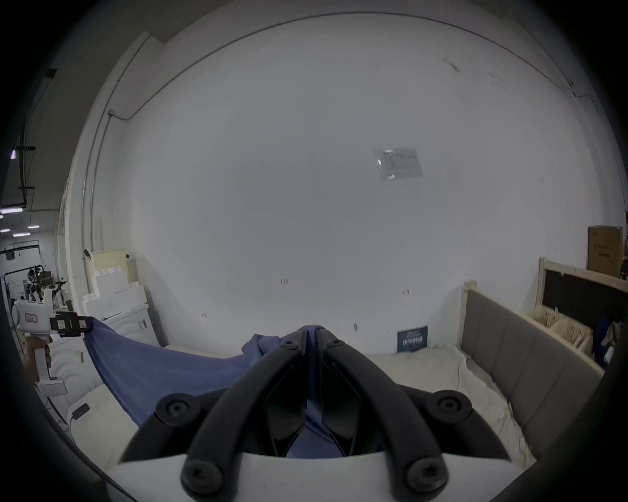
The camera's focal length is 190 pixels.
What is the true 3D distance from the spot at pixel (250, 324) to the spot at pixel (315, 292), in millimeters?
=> 454 mm
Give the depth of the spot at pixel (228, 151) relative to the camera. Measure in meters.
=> 0.946 m
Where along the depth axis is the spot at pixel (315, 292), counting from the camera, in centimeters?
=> 92.1 cm
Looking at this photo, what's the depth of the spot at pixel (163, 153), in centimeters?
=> 106.0 cm
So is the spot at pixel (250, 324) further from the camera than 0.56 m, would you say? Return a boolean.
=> true
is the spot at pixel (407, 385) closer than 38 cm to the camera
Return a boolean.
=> false
